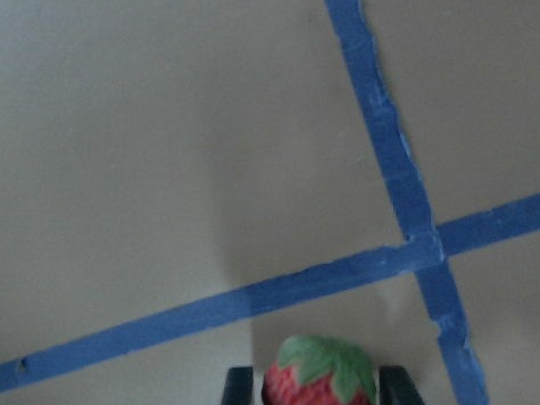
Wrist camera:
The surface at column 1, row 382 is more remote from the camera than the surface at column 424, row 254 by 3.1 centimeters.
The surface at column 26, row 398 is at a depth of 18.0 centimeters.
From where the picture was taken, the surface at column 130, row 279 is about 16.6 centimeters away.
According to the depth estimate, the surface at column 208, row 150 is 15.6 centimeters from the camera.
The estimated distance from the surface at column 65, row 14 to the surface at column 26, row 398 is 12.7 centimeters.
